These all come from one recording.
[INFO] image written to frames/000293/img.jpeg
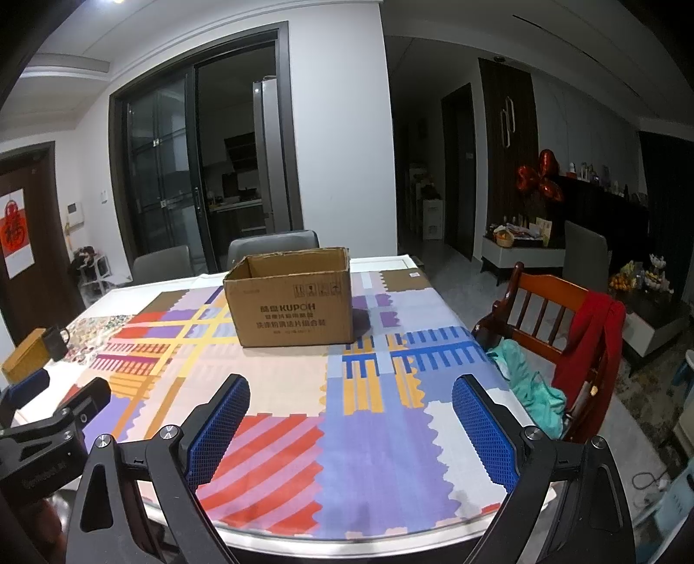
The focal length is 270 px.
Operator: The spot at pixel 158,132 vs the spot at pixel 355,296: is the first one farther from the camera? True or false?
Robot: true
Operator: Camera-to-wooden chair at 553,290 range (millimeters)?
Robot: 556mm
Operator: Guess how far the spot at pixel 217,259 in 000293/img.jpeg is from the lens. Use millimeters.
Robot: 1836mm
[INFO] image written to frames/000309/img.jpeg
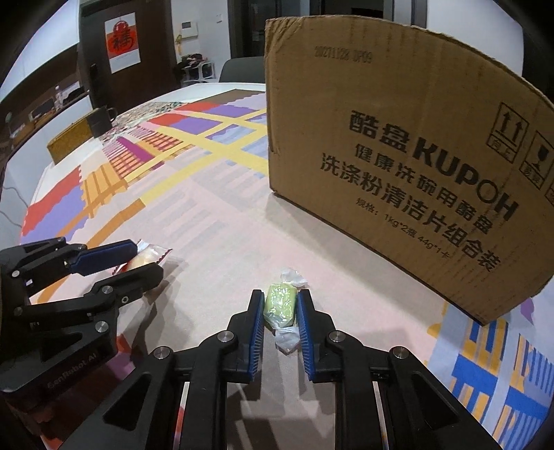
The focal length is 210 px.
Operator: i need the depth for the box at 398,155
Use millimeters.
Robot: 93mm
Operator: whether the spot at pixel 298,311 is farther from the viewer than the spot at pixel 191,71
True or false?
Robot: false
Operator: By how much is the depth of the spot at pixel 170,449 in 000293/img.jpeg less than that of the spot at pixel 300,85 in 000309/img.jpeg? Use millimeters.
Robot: 44mm
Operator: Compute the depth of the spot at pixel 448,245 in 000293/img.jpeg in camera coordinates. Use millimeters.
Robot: 3505mm
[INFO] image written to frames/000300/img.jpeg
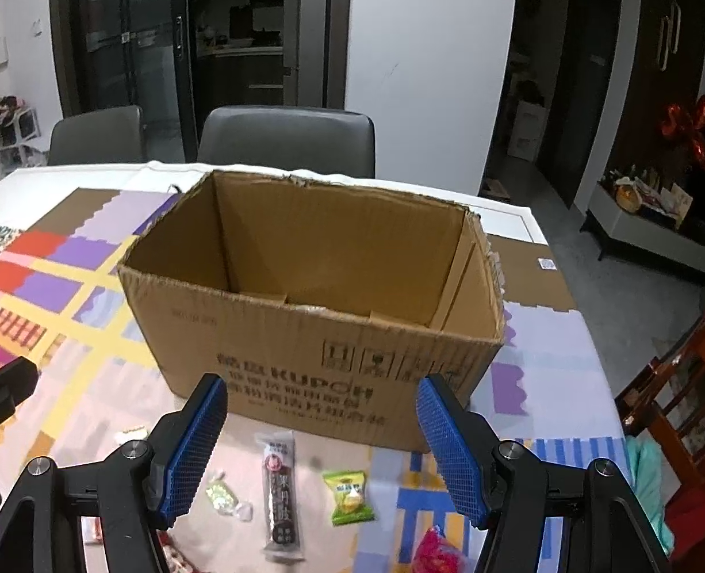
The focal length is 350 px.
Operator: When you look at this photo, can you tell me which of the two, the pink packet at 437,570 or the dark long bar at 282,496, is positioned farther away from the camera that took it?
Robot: the dark long bar
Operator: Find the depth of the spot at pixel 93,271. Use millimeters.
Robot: 392mm
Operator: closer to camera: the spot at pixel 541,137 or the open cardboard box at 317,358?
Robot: the open cardboard box at 317,358
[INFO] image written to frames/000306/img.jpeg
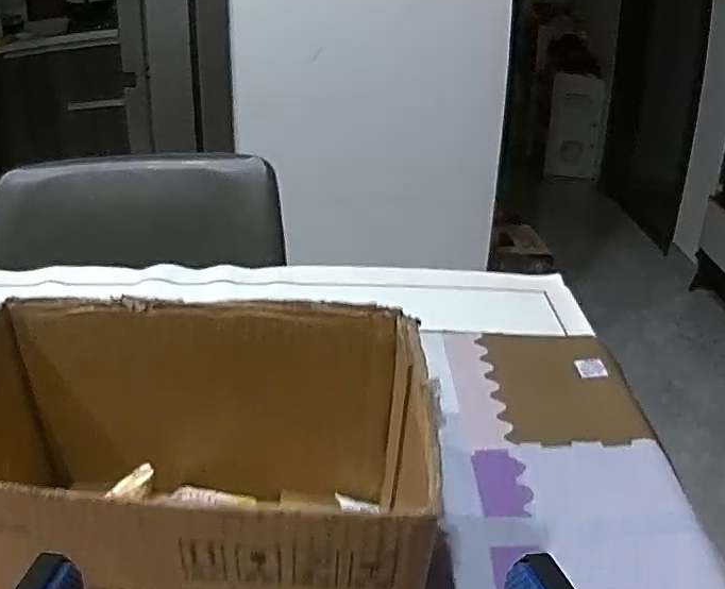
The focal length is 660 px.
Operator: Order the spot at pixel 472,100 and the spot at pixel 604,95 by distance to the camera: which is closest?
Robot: the spot at pixel 472,100
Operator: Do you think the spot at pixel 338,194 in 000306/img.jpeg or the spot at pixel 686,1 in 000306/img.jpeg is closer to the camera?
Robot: the spot at pixel 338,194 in 000306/img.jpeg
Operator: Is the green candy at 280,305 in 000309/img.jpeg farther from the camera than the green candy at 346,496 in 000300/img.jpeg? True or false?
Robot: false
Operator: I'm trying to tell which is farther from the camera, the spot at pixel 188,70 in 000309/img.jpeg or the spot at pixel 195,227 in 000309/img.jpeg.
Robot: the spot at pixel 188,70 in 000309/img.jpeg
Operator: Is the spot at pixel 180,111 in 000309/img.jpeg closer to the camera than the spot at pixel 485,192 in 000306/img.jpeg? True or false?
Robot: true
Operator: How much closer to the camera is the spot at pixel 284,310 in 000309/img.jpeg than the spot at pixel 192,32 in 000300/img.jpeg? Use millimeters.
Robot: 1059mm
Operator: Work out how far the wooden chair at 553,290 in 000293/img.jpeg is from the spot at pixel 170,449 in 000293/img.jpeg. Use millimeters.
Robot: 771mm
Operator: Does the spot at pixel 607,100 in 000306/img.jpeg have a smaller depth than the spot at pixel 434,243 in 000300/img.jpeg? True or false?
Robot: false
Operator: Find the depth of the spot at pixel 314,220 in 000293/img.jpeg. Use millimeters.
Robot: 1617mm
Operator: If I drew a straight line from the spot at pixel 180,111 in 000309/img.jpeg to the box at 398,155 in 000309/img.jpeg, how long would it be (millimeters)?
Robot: 553mm
